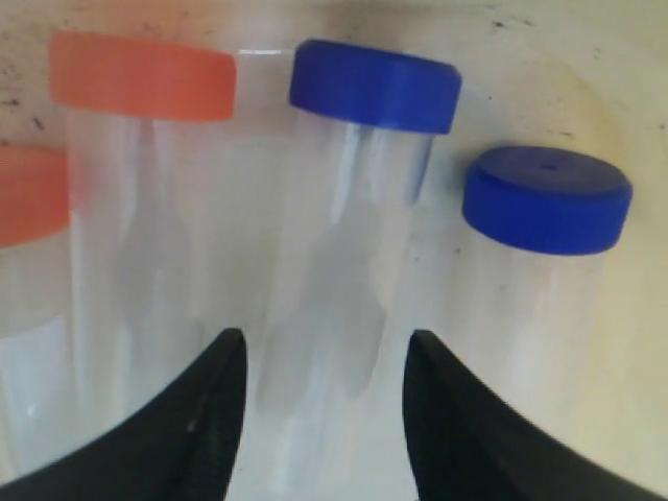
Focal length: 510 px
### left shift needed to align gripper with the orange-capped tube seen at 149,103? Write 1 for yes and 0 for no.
1

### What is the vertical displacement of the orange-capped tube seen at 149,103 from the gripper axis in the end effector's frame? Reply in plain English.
Move 5.9 centimeters up.

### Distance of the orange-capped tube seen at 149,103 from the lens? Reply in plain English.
Roughly 10.0 centimeters from the viewpoint.

